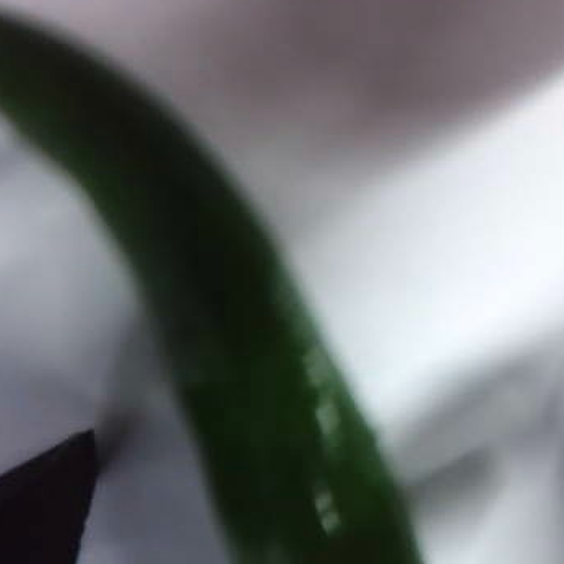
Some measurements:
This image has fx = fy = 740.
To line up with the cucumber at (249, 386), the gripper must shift left.
